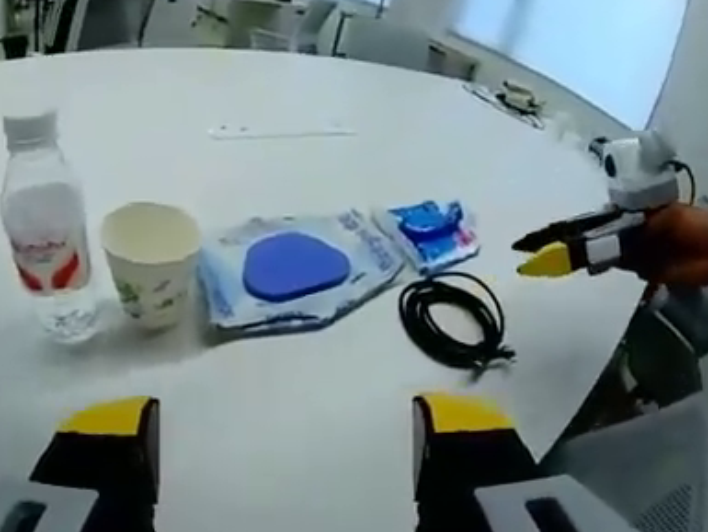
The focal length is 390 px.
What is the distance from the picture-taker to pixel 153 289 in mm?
232

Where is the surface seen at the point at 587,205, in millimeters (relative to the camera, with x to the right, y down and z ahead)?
(594, -133, 841)

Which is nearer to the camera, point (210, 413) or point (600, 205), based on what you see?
point (210, 413)

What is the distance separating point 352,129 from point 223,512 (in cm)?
65.4

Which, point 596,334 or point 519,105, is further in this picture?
point 519,105

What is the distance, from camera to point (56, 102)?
0.481 m

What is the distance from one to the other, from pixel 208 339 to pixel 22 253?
0.154m

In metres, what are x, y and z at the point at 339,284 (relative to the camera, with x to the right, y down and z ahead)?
(-0.014, 0.017, 0.365)

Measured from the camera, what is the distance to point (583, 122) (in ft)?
6.940

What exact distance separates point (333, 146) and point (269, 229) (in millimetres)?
291

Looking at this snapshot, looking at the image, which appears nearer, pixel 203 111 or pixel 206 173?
pixel 206 173

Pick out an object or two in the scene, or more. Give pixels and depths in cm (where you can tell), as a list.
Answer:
- round white table (296, 398): 27.0 cm
- paper cup (148, 260): 23.2 cm
- coiled black cable (451, 312)
- mesh chair (642, 492)
- water bottle (43, 243)
- blue packet (429, 231): 45.2 cm

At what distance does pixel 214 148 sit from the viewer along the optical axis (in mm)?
500

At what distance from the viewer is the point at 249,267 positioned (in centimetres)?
33.2

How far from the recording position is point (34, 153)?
0.141 metres

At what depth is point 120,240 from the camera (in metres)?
0.225

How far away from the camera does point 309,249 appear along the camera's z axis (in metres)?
0.376

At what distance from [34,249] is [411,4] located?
3.498m
